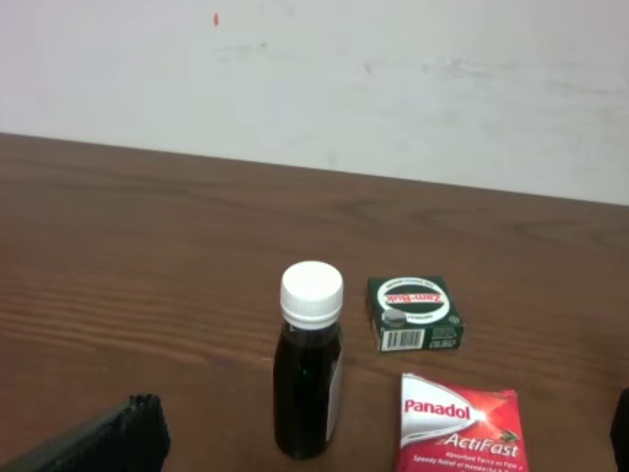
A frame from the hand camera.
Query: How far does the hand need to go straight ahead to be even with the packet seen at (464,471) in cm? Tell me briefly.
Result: Roughly 9.0 cm ahead of the tips.
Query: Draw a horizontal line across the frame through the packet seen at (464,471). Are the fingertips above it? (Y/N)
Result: Y.
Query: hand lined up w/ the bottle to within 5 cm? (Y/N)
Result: N.
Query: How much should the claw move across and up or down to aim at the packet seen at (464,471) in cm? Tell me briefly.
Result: Go 4.3 cm to the right and 13.0 cm down.
